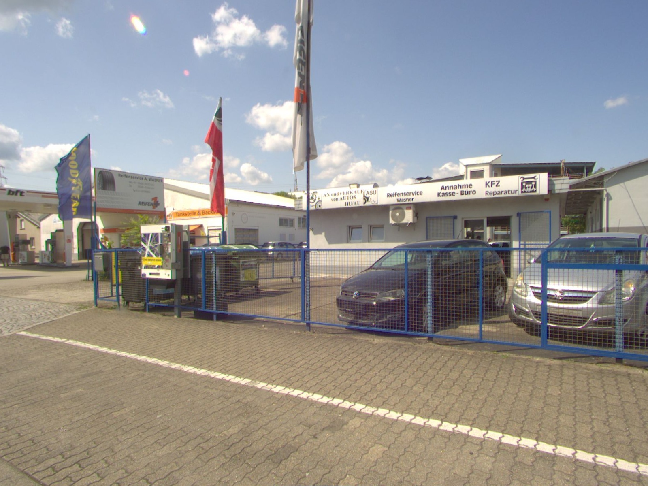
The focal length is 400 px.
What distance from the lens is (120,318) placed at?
776 cm

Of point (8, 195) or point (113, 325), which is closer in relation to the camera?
point (113, 325)

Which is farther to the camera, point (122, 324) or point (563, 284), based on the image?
point (122, 324)

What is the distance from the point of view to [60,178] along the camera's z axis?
16683mm

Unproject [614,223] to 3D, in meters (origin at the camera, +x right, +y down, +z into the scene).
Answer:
(20.10, -1.30, 27.64)

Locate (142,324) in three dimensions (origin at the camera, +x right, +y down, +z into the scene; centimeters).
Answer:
(-323, 139, 704)

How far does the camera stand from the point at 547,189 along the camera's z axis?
1214 cm

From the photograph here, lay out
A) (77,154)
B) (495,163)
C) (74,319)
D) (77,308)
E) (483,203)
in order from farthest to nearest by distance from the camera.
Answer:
(495,163) → (77,154) → (483,203) → (77,308) → (74,319)

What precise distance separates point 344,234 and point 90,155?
11441mm

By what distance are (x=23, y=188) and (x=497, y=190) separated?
2790cm

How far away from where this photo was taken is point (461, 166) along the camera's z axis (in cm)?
7726

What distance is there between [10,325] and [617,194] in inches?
1311

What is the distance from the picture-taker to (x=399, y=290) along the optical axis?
5982 millimetres

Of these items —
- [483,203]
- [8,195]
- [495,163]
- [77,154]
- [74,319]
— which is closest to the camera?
[74,319]

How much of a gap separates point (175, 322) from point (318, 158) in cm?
382

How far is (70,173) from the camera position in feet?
55.2

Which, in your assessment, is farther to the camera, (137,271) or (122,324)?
(137,271)

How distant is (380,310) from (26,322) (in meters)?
6.85

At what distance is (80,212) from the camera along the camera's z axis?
17.0 metres

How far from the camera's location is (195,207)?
31.9 metres

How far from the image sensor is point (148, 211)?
10667 millimetres

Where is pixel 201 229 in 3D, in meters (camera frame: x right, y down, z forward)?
(-9.76, -1.07, 31.57)

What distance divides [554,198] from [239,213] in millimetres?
23073
